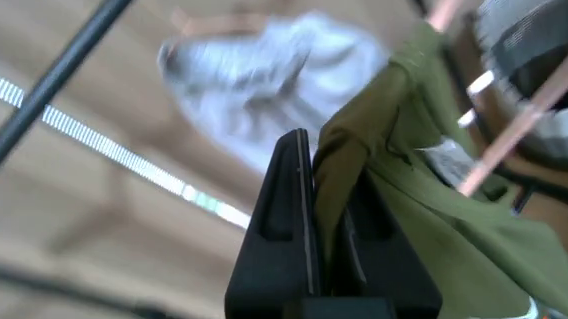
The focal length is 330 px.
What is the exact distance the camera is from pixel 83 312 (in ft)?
2.315

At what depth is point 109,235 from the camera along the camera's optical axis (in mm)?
696

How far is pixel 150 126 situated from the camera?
676 mm

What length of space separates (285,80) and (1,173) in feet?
1.735

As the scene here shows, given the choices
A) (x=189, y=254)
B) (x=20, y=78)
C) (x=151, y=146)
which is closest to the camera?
(x=20, y=78)

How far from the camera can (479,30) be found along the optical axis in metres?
0.771

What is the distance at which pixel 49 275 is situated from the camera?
0.617m

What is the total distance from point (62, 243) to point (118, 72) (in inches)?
13.69

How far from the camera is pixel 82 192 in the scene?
65.4 centimetres

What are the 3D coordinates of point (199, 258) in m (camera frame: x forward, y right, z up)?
(0.861, -0.223, -0.261)

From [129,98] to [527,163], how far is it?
1.159 meters

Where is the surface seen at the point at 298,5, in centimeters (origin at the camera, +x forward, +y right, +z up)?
(73.7, 3.3, 35.2)

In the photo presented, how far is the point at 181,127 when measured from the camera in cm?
71.7

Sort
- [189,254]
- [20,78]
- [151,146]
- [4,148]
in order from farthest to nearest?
[189,254], [151,146], [20,78], [4,148]

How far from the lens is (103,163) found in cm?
63.3

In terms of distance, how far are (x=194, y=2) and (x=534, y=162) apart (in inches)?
41.67

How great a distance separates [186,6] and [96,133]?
295 mm

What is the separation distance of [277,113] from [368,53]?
18.7cm

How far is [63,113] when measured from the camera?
1.878ft

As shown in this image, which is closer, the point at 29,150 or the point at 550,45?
the point at 29,150

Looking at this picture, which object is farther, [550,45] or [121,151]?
[550,45]

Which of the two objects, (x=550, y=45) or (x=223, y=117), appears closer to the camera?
(x=223, y=117)

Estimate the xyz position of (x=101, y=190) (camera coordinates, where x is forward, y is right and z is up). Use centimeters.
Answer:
(66.5, -37.2, -6.3)
